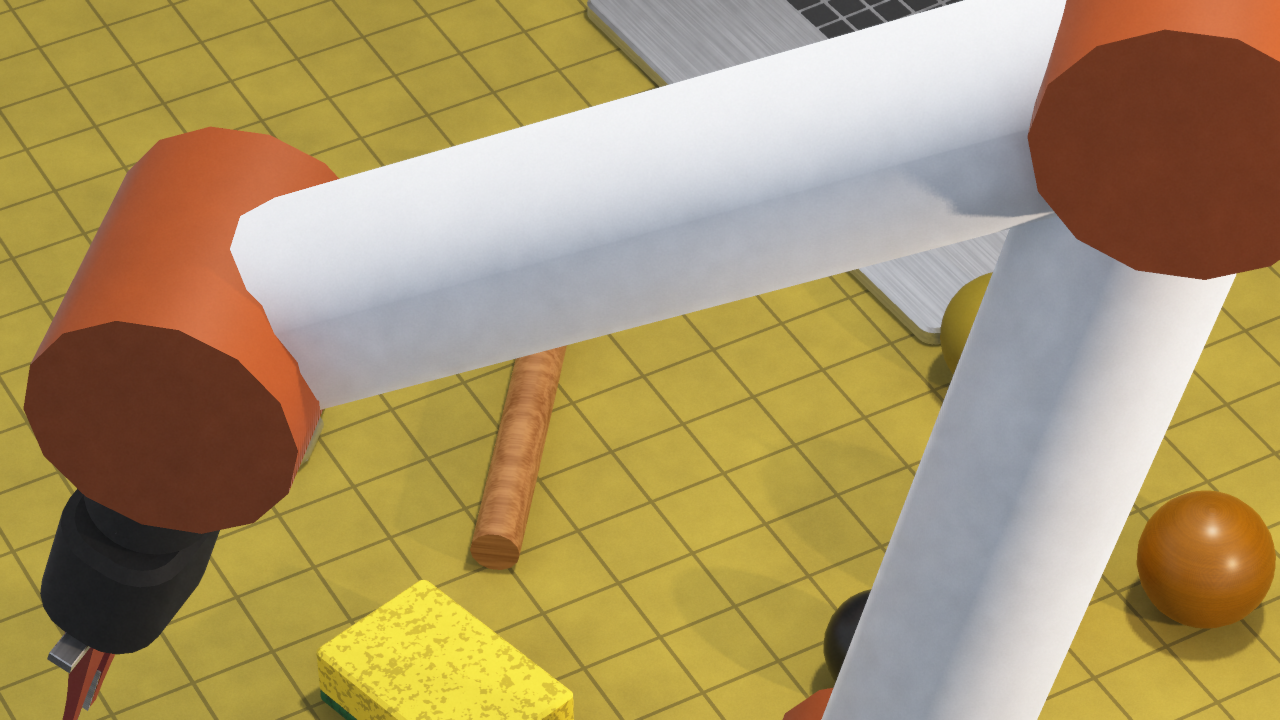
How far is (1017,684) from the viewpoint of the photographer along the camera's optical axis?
4.695 feet

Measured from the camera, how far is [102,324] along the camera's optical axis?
1.32 meters

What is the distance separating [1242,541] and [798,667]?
0.22 meters

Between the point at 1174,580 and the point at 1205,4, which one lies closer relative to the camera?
the point at 1205,4

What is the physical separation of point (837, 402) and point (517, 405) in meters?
0.17

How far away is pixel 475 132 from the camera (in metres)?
2.10

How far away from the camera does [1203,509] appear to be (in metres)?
1.78

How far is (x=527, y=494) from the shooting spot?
73.21 inches

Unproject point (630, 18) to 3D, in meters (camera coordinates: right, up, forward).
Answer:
(-0.006, 0.199, 2.163)

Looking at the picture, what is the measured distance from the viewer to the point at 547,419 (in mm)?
1904

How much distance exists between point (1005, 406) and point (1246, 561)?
46.9 cm

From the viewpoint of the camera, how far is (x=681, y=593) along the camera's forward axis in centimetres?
183.4

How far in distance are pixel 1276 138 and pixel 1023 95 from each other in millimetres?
87

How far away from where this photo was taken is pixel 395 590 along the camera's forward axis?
1.84 m

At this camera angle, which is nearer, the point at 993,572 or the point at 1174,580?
the point at 993,572

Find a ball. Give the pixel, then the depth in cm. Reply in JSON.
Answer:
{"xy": [1206, 559], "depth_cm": 176.9}

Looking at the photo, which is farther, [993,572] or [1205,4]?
[993,572]

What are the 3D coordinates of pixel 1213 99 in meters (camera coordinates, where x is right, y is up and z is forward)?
(0.185, 0.084, 1.197)
